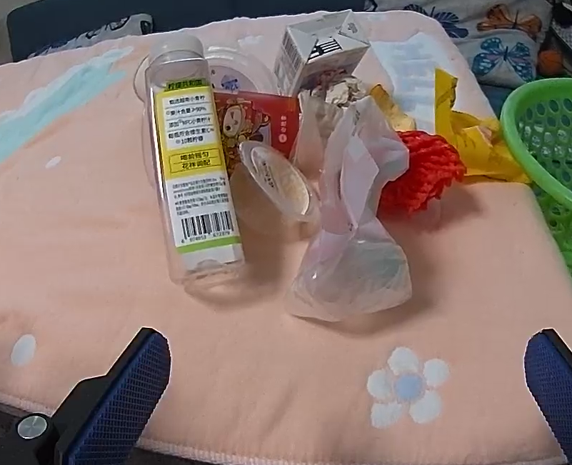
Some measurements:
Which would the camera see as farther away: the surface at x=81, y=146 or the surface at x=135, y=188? the surface at x=81, y=146
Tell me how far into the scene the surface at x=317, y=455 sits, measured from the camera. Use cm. 18.9 centimeters
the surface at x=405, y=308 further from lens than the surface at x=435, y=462 yes
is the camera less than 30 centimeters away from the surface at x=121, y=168 no
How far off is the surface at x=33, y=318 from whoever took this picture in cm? 26.8 centimeters
